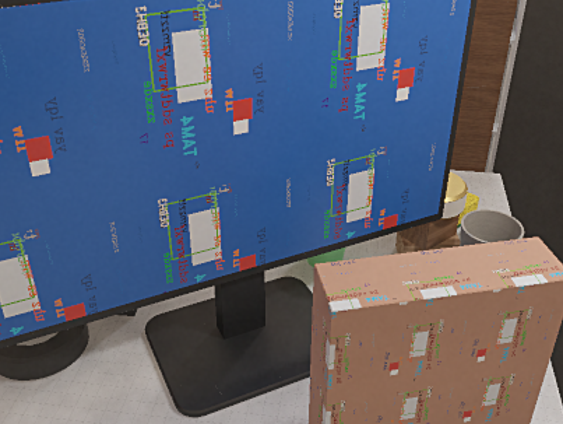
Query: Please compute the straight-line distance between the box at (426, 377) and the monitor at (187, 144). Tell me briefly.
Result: Measured point to point, the box at (426, 377) and the monitor at (187, 144) are 30.4 cm apart.
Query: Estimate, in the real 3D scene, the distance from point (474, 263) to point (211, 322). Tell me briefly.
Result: Point (474, 263) and point (211, 322) sit about 41.5 cm from each other.
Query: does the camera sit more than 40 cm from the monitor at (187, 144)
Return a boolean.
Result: true
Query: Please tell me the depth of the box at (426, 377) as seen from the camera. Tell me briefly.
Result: Along the camera's viewing axis, the box at (426, 377) is 52.3 cm out.
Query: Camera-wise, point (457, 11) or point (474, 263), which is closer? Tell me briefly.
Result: Between point (457, 11) and point (474, 263), the one that comes first in depth is point (474, 263).
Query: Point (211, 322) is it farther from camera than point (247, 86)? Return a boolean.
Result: true
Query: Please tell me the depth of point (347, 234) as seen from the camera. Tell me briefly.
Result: The depth of point (347, 234) is 79.5 cm.
